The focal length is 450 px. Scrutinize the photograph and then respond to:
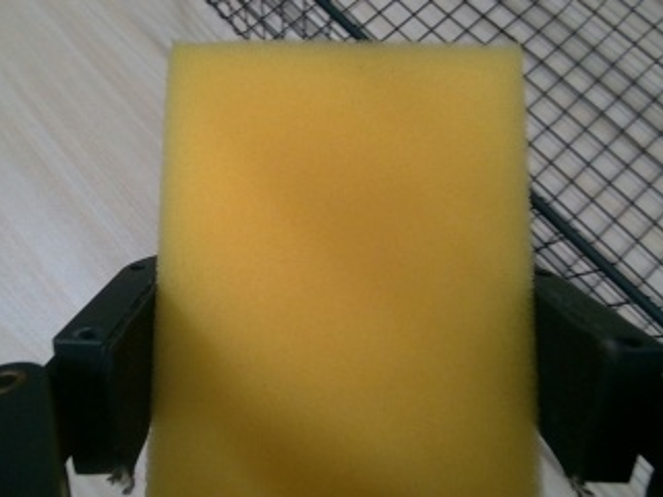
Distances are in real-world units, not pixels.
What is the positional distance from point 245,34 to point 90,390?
218 millimetres

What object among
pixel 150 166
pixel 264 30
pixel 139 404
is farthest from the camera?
pixel 264 30

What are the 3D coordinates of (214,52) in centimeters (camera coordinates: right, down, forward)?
(-2.1, -3.5, 7.9)

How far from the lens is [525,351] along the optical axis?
0.081 meters

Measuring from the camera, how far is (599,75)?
24.1cm

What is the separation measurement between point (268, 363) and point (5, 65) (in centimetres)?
24.6

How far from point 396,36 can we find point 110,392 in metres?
0.230

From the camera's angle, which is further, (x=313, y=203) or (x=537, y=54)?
(x=537, y=54)

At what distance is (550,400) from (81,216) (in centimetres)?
20.7

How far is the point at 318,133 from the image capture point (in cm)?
8.0

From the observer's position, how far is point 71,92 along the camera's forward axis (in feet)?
0.720

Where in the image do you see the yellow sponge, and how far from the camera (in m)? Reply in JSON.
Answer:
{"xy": [347, 259], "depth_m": 0.078}

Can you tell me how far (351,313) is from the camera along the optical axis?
77mm

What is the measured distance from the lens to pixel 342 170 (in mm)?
79

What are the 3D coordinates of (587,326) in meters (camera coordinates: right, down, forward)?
(0.038, 0.012, 0.072)

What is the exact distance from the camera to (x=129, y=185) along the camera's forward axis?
0.693 feet

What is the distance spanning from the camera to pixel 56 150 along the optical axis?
0.212m

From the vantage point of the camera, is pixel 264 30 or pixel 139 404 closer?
pixel 139 404
